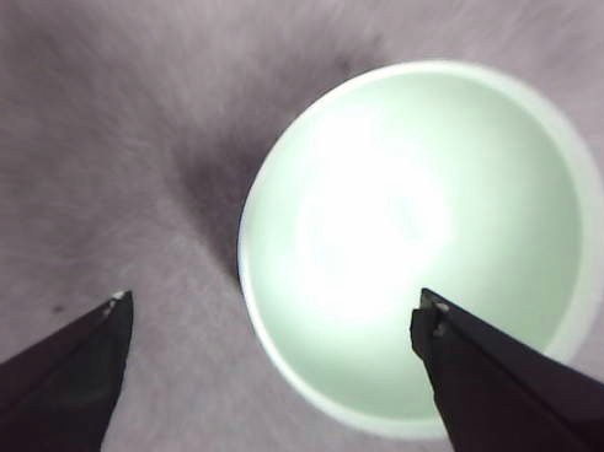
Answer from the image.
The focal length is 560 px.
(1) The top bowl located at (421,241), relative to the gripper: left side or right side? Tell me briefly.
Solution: Right, judging by the image.
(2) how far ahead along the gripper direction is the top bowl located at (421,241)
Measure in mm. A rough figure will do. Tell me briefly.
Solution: Still 151 mm.
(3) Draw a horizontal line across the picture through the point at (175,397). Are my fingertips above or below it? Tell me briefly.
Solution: In the picture, the fingertips are above the point at (175,397).
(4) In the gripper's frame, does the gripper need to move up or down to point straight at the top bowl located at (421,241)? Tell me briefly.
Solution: Go down.
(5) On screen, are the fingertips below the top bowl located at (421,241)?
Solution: Yes.
